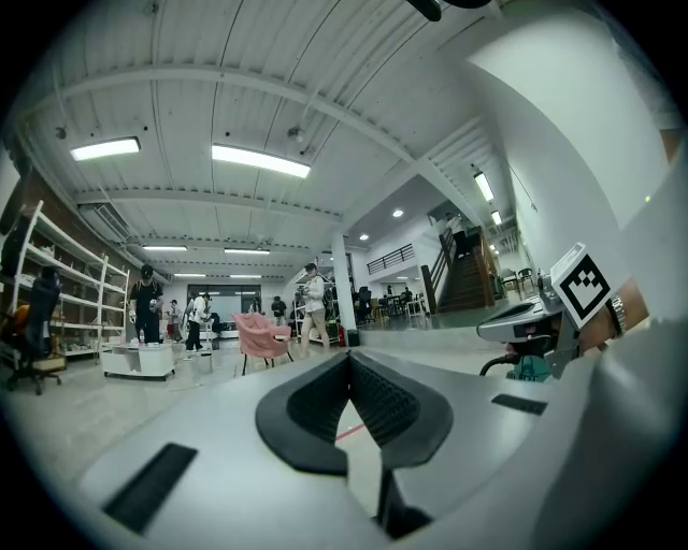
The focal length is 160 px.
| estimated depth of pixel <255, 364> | 7.2 ft |
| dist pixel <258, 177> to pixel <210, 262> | 12.9 ft |
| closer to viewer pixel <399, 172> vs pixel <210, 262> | pixel <399, 172> |
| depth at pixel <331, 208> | 11.2 ft |
